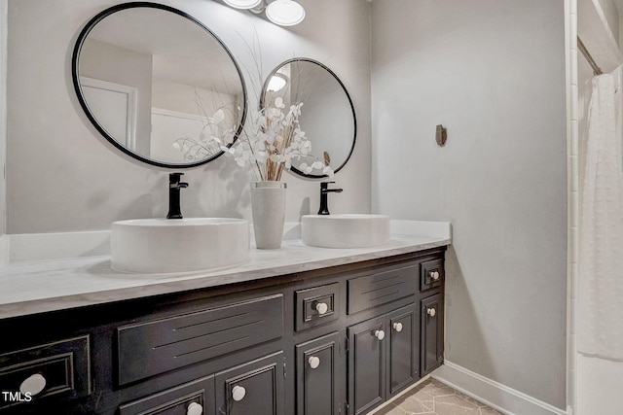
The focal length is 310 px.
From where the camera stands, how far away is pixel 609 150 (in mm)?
1782

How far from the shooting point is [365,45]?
2215mm

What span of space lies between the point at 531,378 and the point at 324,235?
3.92 ft

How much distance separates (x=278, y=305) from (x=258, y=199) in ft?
1.76

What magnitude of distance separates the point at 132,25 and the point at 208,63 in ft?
1.06

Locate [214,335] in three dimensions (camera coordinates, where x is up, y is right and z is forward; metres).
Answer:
(-0.37, -0.28, 0.88)

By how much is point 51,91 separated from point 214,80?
0.64 m

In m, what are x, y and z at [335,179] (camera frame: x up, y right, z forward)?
(0.18, 0.16, 2.02)

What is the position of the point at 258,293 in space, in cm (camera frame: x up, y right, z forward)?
(-27, -17, 98)

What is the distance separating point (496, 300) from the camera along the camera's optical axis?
1.59 meters

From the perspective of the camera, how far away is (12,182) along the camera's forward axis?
1.05 metres

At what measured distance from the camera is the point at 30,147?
1085 millimetres

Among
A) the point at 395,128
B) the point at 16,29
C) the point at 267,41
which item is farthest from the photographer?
the point at 395,128

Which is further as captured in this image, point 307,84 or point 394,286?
point 307,84

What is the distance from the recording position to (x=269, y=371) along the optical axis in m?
1.00

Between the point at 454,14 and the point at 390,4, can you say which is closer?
the point at 454,14

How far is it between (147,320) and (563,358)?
1.68 meters

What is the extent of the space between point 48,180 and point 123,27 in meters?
0.68

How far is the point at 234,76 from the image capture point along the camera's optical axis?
1.56 m

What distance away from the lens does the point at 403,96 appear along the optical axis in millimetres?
2006

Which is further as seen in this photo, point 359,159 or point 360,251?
point 359,159

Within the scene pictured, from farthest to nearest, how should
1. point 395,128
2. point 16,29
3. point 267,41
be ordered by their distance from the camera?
point 395,128, point 267,41, point 16,29

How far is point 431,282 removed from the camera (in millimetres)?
1666
